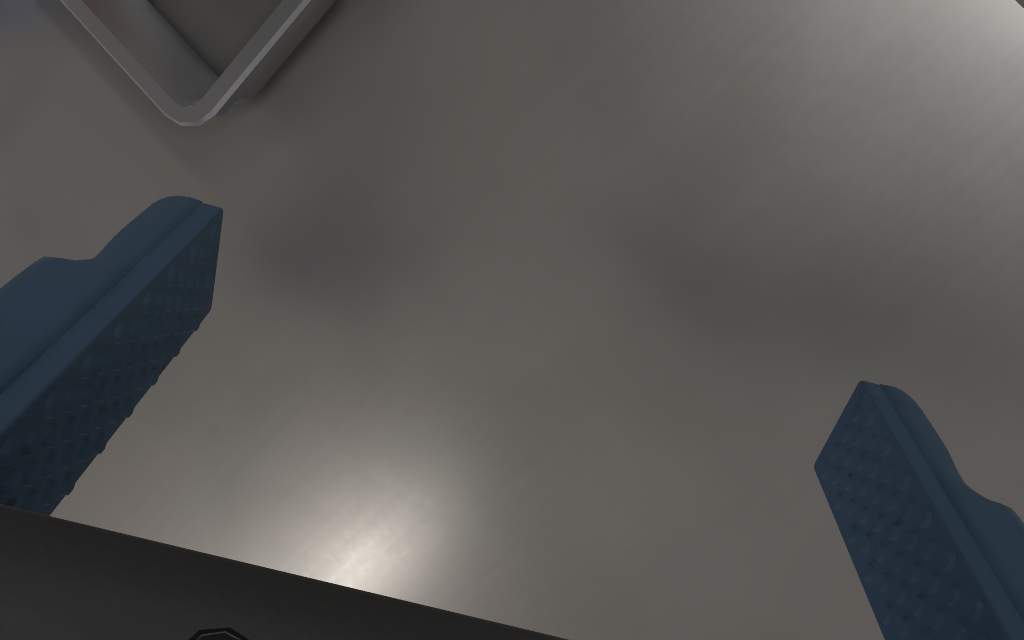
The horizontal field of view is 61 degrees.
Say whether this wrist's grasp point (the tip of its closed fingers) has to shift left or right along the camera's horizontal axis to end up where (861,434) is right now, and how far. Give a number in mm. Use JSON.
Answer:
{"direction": "right", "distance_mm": 54}

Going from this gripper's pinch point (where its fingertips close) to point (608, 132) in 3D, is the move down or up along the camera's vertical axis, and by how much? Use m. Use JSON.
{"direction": "up", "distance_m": 0.090}

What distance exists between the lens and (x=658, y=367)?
1.353 feet

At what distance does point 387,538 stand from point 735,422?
188 mm

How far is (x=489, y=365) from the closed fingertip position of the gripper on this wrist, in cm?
28.0

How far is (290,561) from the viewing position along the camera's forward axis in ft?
1.55

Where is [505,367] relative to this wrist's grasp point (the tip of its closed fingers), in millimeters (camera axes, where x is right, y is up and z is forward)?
(-7, -19, 277)

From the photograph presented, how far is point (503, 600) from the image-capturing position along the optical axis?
446mm

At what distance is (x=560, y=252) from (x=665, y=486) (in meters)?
0.12

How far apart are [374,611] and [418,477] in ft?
1.29

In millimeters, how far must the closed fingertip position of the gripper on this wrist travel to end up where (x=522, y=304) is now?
271

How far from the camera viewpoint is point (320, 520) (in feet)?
1.53

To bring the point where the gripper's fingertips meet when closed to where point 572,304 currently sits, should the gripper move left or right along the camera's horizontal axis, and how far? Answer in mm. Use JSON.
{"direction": "right", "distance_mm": 25}

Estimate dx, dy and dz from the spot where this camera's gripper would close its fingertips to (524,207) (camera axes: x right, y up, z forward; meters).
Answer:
(0.002, 0.058, 0.265)

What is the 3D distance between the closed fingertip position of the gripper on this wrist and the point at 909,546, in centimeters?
6.6

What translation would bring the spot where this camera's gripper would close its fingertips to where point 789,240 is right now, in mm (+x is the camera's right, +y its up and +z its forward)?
(120, 40, 239)

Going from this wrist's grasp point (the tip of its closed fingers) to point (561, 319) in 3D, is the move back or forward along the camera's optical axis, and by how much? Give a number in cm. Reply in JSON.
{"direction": "forward", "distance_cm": 26.8}

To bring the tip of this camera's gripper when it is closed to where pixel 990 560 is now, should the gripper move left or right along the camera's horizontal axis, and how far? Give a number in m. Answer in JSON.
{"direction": "right", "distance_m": 0.057}

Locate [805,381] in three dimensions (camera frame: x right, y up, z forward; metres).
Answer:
(0.133, -0.028, 0.398)

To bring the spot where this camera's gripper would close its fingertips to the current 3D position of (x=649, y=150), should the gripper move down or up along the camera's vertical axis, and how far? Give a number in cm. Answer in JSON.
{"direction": "up", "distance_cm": 8.1}
